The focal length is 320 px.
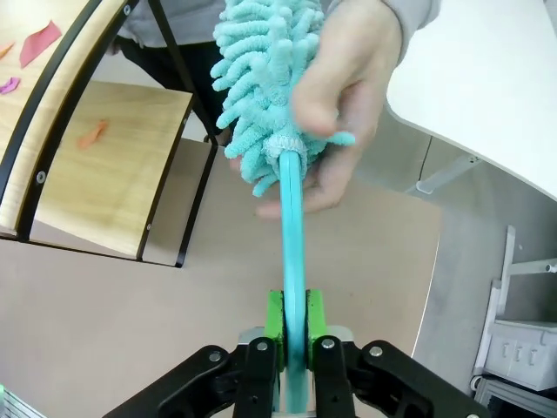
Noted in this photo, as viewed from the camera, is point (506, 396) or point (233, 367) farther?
point (506, 396)

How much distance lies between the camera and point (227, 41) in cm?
15.2

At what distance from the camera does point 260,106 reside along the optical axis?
0.451ft

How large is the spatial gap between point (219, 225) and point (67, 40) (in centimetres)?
36.6

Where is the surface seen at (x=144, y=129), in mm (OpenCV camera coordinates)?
(-155, -101, 337)

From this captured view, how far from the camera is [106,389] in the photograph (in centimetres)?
42.7

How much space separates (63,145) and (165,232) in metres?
0.21

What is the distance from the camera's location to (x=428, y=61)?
570 millimetres

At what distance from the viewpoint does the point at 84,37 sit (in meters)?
0.15

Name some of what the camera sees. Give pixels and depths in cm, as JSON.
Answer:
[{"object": "teal duster", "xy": [262, 79], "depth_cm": 13.8}]

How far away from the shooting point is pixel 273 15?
145mm

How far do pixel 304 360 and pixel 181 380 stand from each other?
0.190ft

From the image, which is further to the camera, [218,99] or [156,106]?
[218,99]

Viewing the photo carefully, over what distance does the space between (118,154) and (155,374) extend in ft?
1.13

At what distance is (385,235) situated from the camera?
0.48 meters

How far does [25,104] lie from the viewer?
0.416 feet

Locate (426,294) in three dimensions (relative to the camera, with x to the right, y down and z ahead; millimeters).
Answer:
(245, 131, 466)

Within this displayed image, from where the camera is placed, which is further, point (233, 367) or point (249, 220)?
point (249, 220)
